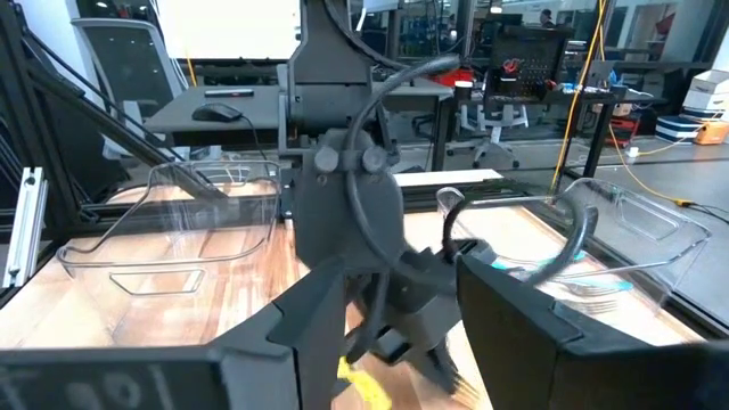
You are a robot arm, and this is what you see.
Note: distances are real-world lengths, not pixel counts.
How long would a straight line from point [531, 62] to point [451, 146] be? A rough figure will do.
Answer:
145 centimeters
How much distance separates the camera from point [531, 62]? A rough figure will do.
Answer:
212 centimeters
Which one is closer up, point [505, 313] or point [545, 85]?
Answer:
point [505, 313]
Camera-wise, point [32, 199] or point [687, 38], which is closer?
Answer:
point [32, 199]
